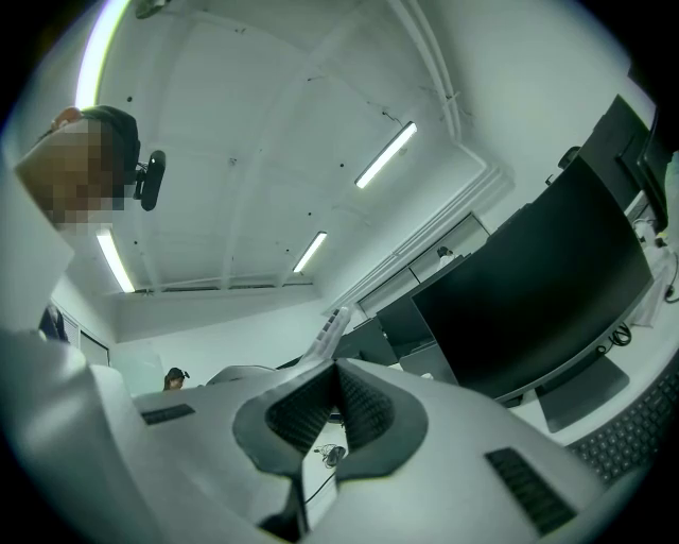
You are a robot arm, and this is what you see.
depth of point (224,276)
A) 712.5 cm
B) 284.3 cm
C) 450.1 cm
B)
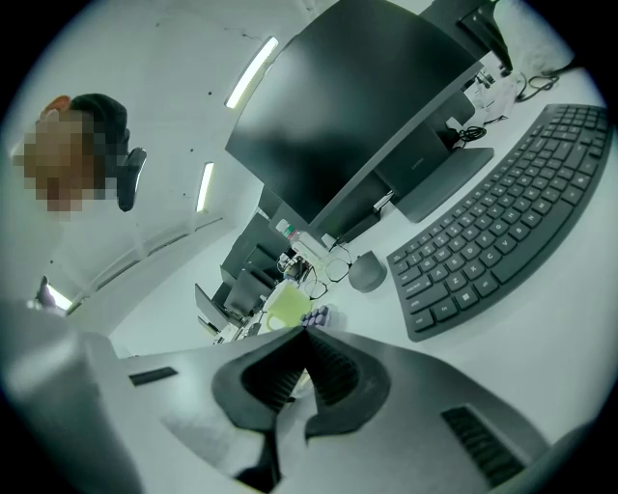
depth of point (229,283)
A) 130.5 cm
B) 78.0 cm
A)
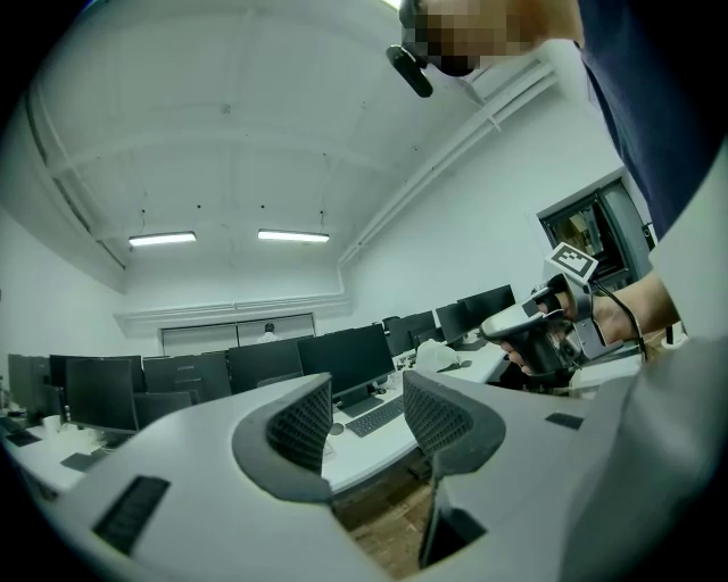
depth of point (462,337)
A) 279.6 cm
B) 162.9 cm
B)
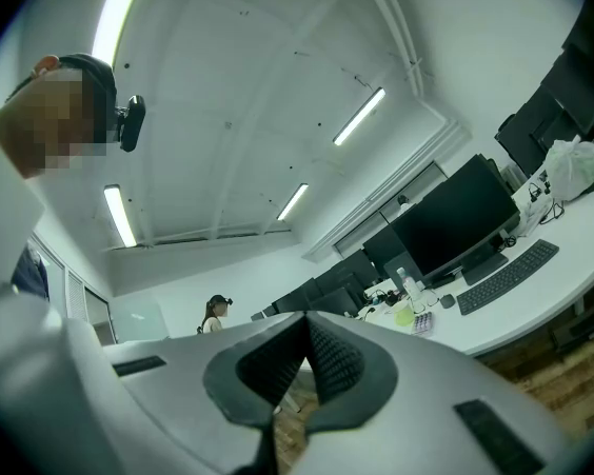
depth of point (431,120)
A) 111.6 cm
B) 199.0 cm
B)
